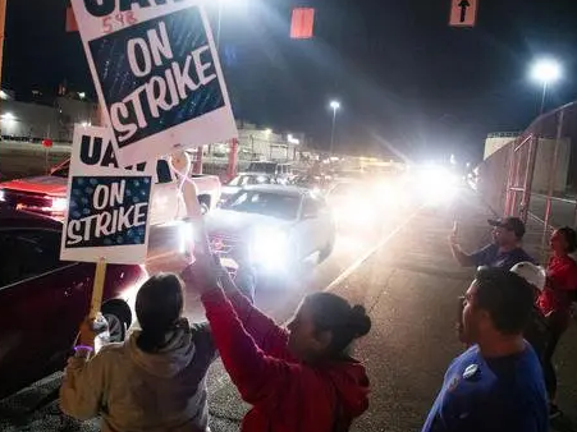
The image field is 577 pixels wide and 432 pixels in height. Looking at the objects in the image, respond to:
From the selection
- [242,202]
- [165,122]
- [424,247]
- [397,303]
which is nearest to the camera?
[165,122]

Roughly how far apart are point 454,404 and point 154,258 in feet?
18.5

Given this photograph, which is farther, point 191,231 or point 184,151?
point 184,151

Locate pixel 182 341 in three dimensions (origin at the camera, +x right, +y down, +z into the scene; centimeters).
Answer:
(-43, 51, 206)

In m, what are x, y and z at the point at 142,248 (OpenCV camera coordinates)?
(-0.84, 0.19, 2.89)

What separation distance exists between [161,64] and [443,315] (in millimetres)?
6399

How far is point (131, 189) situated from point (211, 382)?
2634 mm

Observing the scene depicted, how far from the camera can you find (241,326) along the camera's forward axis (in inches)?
71.1

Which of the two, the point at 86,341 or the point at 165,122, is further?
the point at 165,122

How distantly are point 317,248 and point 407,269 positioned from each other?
1991mm

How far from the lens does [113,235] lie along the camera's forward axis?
2.81 meters

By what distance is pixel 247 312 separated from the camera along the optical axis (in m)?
2.21

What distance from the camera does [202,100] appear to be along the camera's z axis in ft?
8.30

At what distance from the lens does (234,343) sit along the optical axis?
5.72ft

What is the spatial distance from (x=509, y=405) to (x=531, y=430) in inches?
4.0

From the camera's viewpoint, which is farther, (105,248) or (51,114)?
(51,114)

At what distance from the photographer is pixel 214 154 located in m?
49.3

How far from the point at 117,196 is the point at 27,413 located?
7.69ft

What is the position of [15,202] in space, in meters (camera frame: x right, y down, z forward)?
(-5.36, -0.27, 9.78)

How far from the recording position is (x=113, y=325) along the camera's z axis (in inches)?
97.4

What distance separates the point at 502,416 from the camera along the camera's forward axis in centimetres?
177

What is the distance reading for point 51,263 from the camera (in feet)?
13.7

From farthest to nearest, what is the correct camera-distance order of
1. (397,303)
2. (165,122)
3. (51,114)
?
(51,114) → (397,303) → (165,122)
